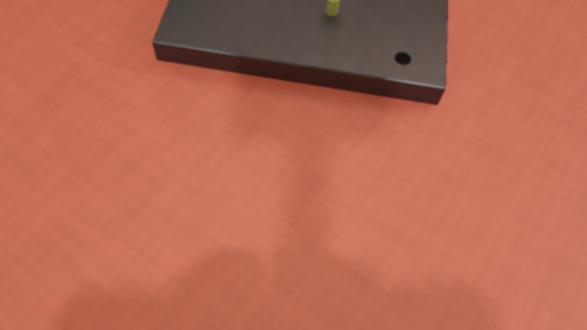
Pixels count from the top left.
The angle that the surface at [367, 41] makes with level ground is 0 deg.
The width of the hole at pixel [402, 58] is 0.007 m.
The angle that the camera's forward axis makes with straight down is 30 deg.
